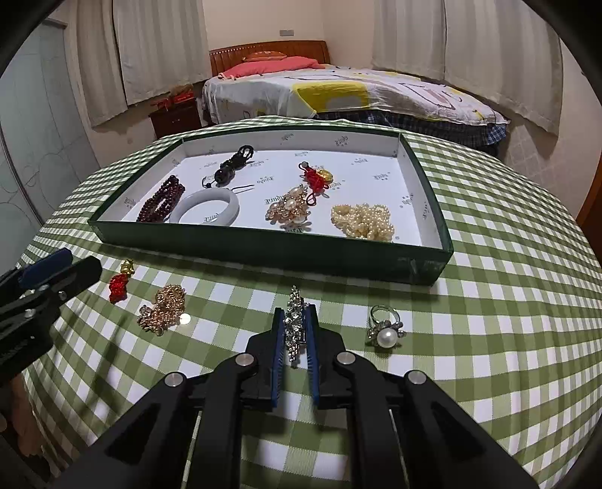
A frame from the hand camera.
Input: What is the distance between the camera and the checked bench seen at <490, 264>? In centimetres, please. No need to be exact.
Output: Its depth is about 14 cm.
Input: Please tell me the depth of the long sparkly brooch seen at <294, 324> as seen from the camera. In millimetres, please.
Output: I'd estimate 118 mm.
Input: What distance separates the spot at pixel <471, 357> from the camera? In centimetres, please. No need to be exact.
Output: That's 10 cm.
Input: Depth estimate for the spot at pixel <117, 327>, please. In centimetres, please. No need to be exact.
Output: 13 cm from the camera.
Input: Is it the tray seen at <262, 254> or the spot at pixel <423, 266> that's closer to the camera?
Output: The nearer one is the spot at pixel <423, 266>.
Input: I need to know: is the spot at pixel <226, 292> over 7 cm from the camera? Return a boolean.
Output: true
